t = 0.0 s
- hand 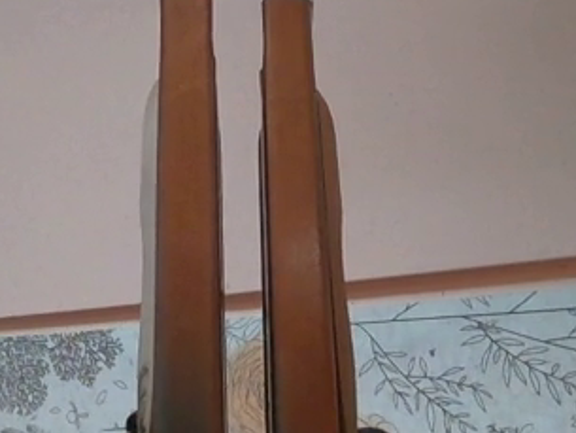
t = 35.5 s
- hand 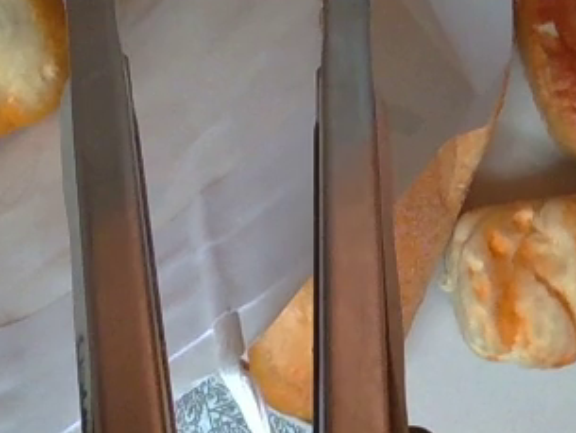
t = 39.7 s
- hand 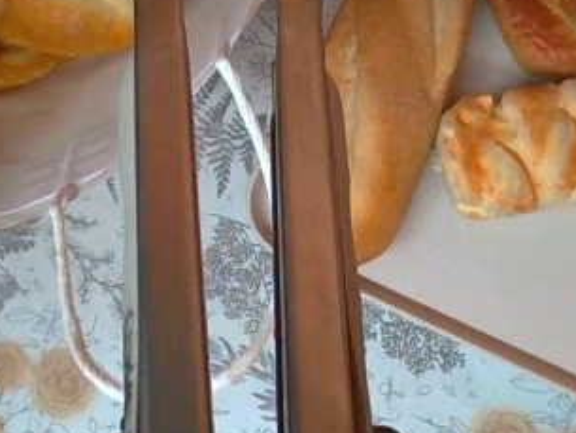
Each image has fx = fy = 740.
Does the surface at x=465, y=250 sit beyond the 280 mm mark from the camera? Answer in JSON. {"answer": true}
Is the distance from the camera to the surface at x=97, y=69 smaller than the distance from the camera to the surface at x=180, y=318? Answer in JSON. {"answer": false}
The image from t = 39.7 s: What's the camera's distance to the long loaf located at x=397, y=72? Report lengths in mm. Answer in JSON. {"answer_mm": 357}
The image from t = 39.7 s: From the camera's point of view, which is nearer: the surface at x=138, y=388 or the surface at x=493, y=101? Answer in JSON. {"answer": "surface at x=138, y=388"}
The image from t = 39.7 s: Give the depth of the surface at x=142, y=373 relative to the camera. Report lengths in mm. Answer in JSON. {"answer_mm": 77}
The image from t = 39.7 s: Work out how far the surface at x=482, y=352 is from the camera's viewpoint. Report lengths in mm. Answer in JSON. {"answer_mm": 376}
